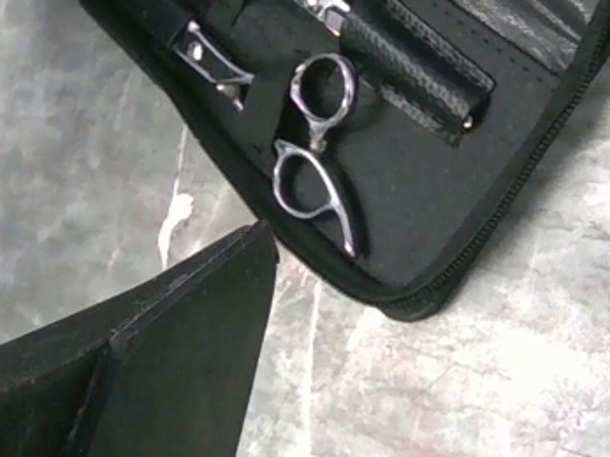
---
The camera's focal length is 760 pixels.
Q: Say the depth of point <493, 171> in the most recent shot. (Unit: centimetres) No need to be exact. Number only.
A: 21
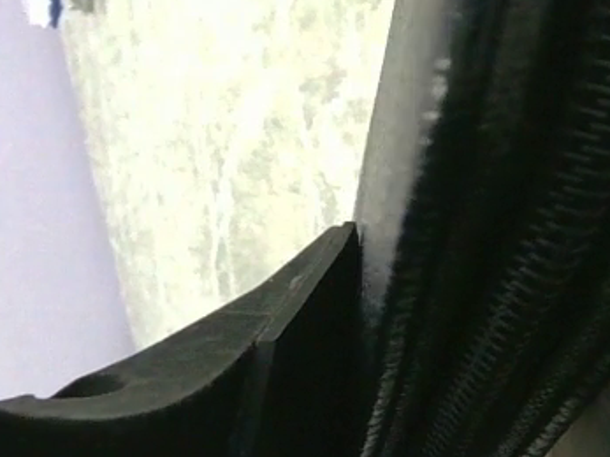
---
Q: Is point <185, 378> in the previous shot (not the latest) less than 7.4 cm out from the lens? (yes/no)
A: no
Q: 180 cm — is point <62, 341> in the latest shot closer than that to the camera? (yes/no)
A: yes
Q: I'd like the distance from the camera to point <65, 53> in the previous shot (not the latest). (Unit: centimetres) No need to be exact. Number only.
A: 36
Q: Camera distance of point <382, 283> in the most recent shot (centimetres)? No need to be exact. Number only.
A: 10
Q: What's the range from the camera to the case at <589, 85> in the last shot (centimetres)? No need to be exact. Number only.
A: 8
